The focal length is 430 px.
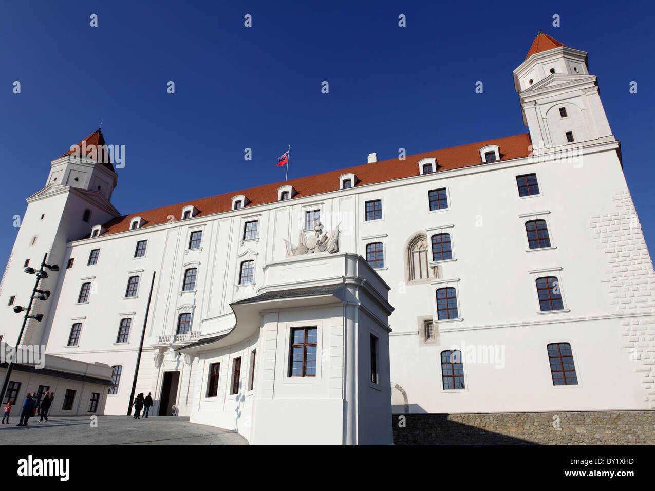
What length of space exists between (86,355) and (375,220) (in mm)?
25500

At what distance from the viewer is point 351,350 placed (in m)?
13.2

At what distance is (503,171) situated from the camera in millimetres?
27769

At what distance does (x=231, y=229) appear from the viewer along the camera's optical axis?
35185mm

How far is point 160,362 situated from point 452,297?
2127 cm

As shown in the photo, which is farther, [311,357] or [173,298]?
[173,298]

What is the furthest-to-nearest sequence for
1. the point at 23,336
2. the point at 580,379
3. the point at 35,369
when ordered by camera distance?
the point at 23,336
the point at 35,369
the point at 580,379

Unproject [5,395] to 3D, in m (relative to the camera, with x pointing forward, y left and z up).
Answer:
(24.09, 18.09, -8.44)

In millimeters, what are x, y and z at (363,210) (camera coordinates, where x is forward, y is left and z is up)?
(30856, -2607, 2521)

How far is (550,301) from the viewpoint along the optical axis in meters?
23.5

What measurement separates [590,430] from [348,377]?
14.3 m

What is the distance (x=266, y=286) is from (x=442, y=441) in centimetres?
1307

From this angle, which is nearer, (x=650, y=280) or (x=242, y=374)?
(x=242, y=374)

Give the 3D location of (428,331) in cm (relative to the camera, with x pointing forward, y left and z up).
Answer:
(2501, -584, -499)

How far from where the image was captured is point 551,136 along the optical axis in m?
27.8

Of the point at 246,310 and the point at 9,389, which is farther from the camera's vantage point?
the point at 9,389

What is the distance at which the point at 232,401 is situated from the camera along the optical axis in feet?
55.2

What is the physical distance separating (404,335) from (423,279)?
3710 millimetres

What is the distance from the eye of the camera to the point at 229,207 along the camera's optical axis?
1486 inches

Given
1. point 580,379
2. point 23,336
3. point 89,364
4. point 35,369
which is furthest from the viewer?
point 23,336

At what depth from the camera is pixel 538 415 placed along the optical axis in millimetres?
20936

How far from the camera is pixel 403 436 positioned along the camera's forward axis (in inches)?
875

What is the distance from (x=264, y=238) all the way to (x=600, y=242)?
22119mm
